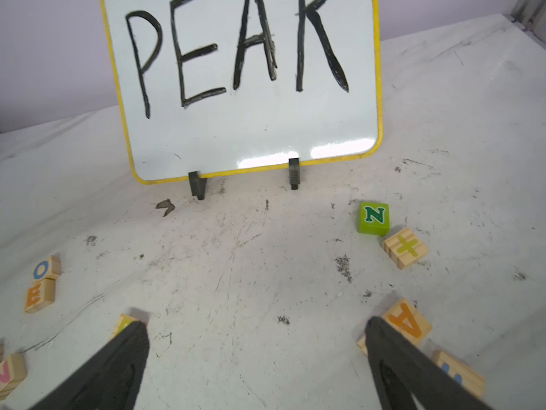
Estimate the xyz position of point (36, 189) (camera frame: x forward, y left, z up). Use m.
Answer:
(0.396, 0.448, 0.027)

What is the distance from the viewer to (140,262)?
296 mm

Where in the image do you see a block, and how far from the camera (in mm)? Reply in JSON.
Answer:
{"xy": [407, 321], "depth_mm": 219}

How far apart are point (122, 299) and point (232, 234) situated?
157 millimetres

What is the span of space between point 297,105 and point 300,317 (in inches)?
9.02

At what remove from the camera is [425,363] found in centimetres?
7.3

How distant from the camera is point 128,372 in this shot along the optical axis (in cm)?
8.1

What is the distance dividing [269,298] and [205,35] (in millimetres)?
313

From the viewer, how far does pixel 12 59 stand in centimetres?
41.0

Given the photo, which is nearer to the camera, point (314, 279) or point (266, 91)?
point (314, 279)

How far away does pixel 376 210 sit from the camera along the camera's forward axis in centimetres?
26.6

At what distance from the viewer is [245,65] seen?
0.944 ft

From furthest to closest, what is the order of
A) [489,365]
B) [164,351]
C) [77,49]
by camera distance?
[77,49] → [164,351] → [489,365]

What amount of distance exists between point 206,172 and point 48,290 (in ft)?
0.85

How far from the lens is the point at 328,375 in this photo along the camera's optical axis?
0.715 feet

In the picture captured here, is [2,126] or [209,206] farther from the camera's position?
[2,126]

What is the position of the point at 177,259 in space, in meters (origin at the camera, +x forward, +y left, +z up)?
(0.291, 0.125, -0.066)

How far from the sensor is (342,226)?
0.28 m
